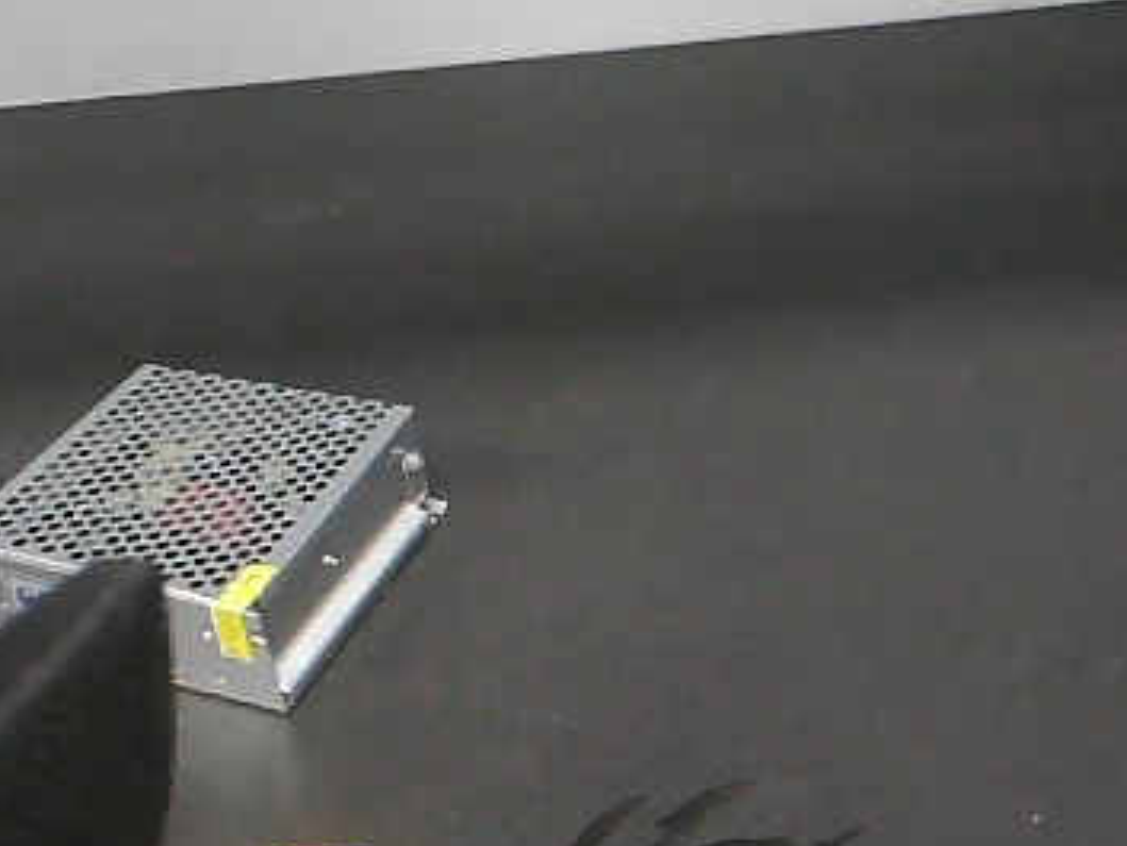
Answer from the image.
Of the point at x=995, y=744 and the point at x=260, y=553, the point at x=260, y=553 is higher.
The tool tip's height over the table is 0.244 metres.
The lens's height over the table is 0.331 metres.
